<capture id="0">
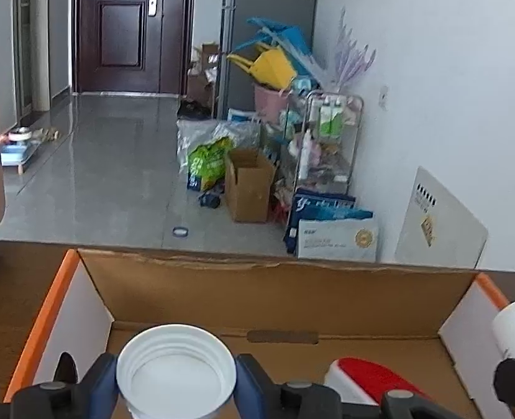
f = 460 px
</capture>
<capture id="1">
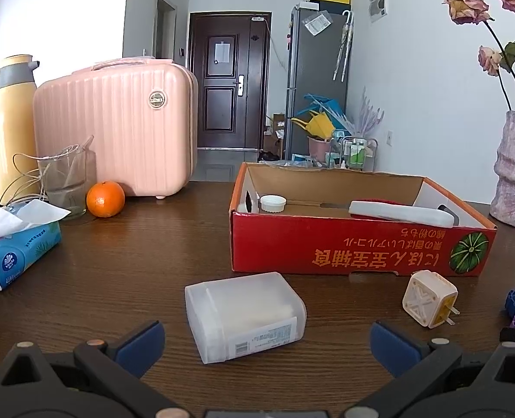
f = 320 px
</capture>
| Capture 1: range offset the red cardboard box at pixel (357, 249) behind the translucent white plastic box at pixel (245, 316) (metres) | 0.11 |
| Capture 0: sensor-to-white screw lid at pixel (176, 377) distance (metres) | 0.14 |
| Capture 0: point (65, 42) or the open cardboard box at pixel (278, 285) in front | open cardboard box at pixel (278, 285) |
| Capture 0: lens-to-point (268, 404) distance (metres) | 0.10 |
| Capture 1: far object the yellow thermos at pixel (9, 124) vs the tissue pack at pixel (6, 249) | yellow thermos |
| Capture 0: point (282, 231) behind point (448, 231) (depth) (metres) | 0.96 |
